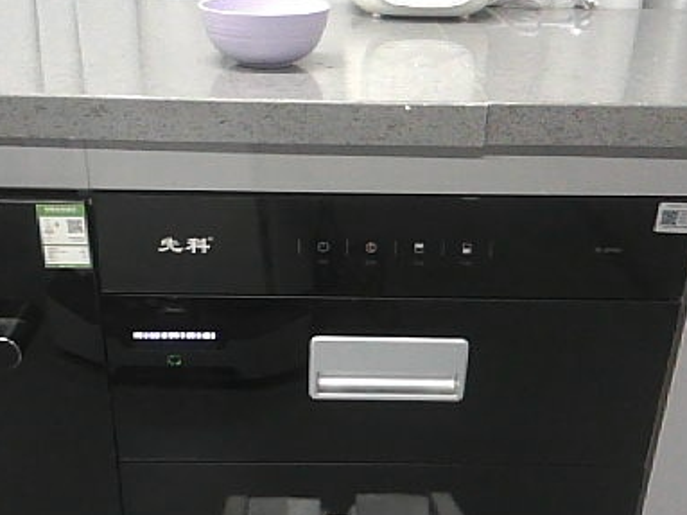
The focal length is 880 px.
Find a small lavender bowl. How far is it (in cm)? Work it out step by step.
Pixel: (268, 31)
Endpoints: (207, 31), (321, 31)
Size in pixels = 321 - 207 = 114 px
Real size: about 11.3 cm
Depth = focal length * real size / size in pixels = 880 * 11.3 / 114 = 87.2 cm
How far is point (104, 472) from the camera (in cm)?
97.2
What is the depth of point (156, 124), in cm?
79.5
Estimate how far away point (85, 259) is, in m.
0.86
